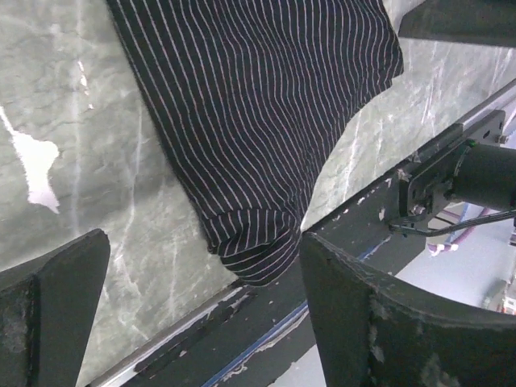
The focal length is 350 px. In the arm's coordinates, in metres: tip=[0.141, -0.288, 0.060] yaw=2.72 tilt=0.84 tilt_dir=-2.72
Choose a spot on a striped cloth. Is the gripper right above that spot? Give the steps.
Striped cloth: at (259, 70)
Where the gripper would land: (150, 205)
Offset right in the image ≈ 0.065 m
Offset up in the image ≈ 0.071 m
Image right, in the arm's axes = (cos(yaw), sin(yaw)) = (cos(2.72), sin(2.72)) = (-0.912, 0.409)
Image up, in the arm's axes = (-sin(yaw), cos(yaw)) = (-0.409, -0.912)
Move = offset right · image right + offset up · image up = 0.065 · (-0.912, 0.409) + 0.071 · (-0.409, -0.912) = (-0.088, -0.038) m
Goal = tip + move = (0.141, -0.288) + (-0.088, -0.038) = (0.053, -0.326) m
Length of the move = √((-0.088)² + (-0.038)²) = 0.096 m
Lined up (within 0.02 m)? 0.096 ≥ 0.02, so no
